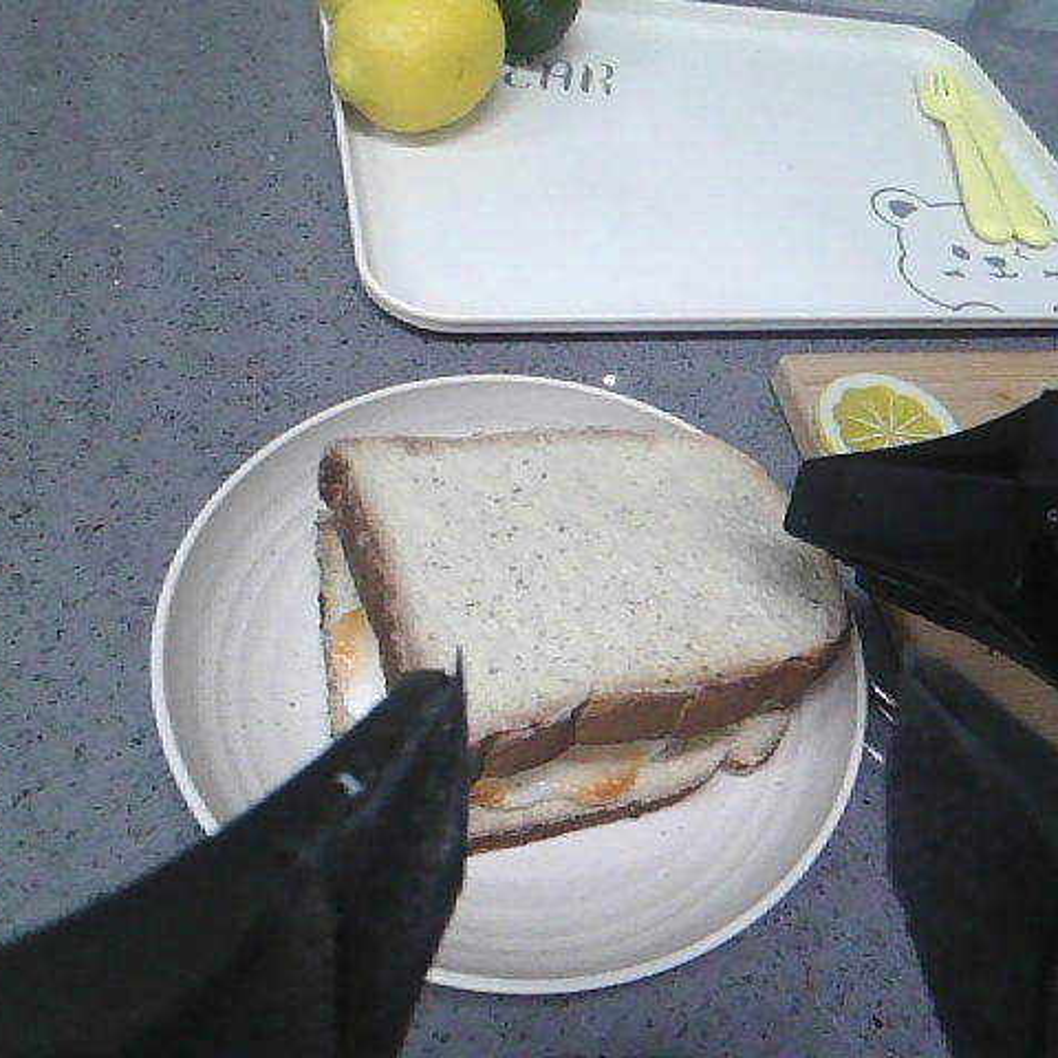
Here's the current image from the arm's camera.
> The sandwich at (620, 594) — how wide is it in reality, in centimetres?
roughly 14.5 cm
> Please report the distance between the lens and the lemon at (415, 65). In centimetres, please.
roughly 44.7 cm
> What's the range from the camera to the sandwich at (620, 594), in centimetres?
roughly 29.0 cm
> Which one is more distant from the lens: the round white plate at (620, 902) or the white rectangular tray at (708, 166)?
the white rectangular tray
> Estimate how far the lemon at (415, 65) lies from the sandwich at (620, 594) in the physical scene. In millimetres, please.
roughly 272 mm
